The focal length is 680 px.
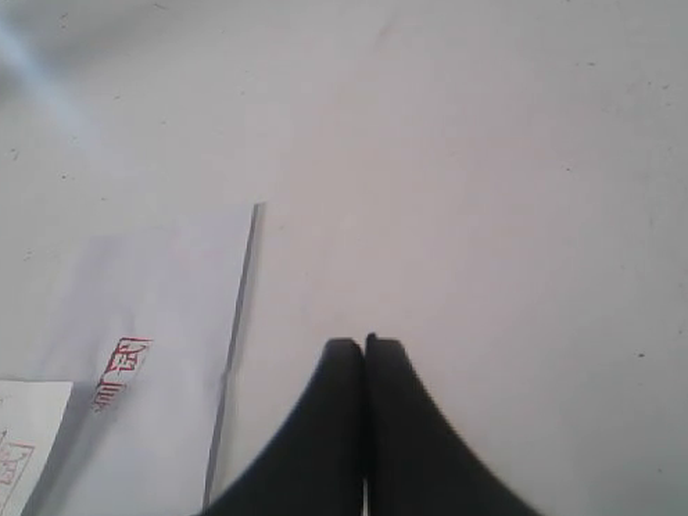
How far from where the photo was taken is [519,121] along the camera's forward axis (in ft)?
1.08

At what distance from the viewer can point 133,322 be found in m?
0.33

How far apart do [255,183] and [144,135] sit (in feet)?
0.38

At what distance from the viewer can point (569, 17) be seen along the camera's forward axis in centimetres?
37.1

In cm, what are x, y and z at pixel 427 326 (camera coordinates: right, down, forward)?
(3.3, 2.7, 27.4)

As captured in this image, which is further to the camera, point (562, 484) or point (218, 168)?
point (218, 168)

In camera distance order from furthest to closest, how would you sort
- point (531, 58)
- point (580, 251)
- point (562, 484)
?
point (531, 58) > point (580, 251) > point (562, 484)

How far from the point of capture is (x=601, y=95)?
32.4cm

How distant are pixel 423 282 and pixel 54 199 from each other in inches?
10.09

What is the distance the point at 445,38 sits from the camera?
39.7cm

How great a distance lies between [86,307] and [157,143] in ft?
0.41

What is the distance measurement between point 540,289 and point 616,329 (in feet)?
0.10

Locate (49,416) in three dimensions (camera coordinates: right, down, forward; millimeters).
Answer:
(-127, 68, 306)

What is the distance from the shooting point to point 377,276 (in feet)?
0.98

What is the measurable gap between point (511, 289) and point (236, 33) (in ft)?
1.03

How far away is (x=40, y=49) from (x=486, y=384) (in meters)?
0.51

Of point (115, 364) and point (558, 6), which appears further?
point (558, 6)

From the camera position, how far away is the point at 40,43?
0.59 m

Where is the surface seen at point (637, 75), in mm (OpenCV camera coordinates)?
(142, -88, 324)

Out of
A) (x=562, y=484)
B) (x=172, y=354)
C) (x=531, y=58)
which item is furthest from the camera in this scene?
(x=531, y=58)

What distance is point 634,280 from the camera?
0.840 feet

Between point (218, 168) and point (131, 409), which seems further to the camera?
point (218, 168)

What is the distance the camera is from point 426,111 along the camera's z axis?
36.0 centimetres
